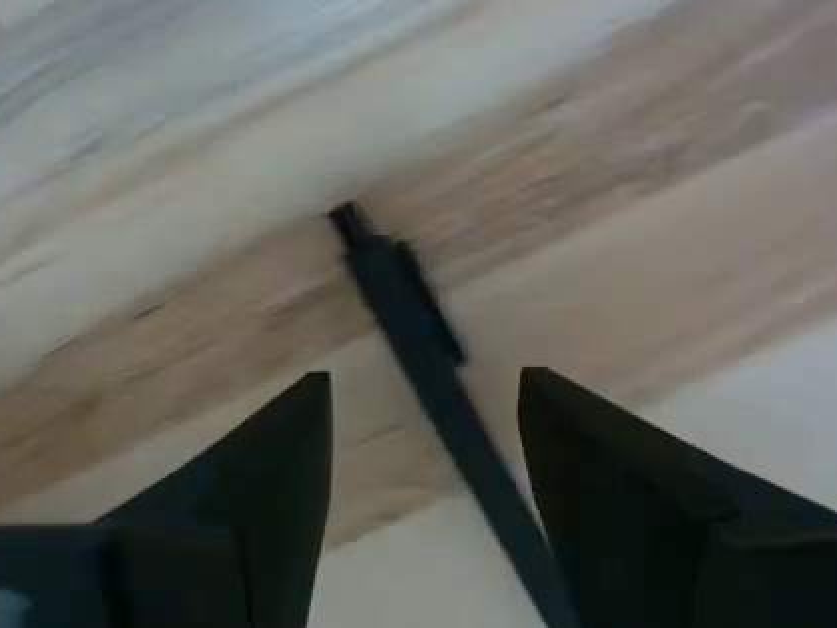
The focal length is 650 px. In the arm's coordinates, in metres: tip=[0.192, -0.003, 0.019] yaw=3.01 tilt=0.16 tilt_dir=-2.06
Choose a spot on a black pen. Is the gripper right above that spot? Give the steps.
Black pen: at (405, 319)
Going straight down, the gripper lands at: (403, 347)
Gap right in the image ≈ 0.000 m
Gap up in the image ≈ 0.006 m
Image right, in the arm's axes = (cos(yaw), sin(yaw)) = (cos(3.01), sin(3.01)) = (-0.991, 0.131)
Image up, in the arm's axes = (-sin(yaw), cos(yaw)) = (-0.131, -0.991)
Move = gap right × image right + gap up × image up = 0.000 × (-0.991, 0.131) + 0.006 × (-0.131, -0.991) = (-0.001, -0.006) m
Goal = tip + move = (0.192, -0.003) + (-0.001, -0.006) = (0.191, -0.009) m
Distance to move = √((-0.001)² + (-0.006)²) = 0.006 m
Lined up (within 0.02 m)? 0.006 < 0.02, so yes
